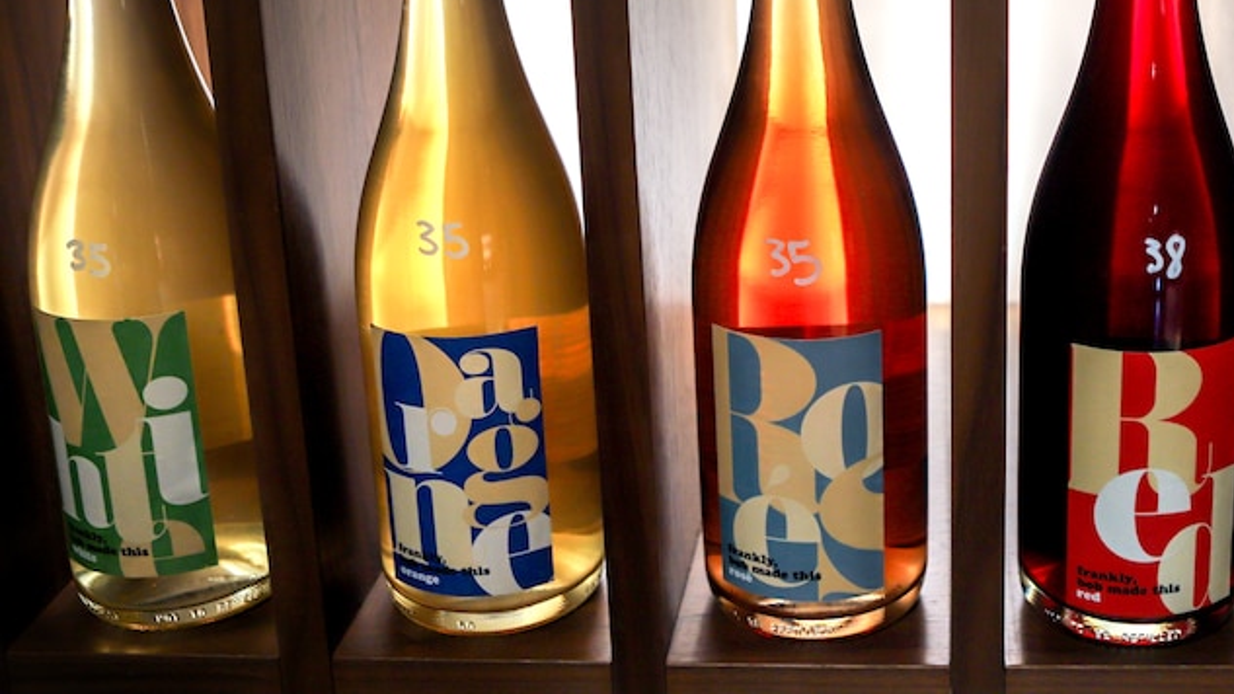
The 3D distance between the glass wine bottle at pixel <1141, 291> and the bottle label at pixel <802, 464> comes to 6 inches.
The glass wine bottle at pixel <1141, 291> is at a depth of 33 inches.
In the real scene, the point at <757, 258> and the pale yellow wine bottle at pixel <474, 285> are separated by 4 inches, point to point.
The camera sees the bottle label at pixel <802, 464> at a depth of 32 inches.
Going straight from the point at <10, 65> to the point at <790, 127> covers 11 inches.
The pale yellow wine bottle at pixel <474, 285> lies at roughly 34 inches from the camera.
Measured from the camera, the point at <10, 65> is 34 inches away.
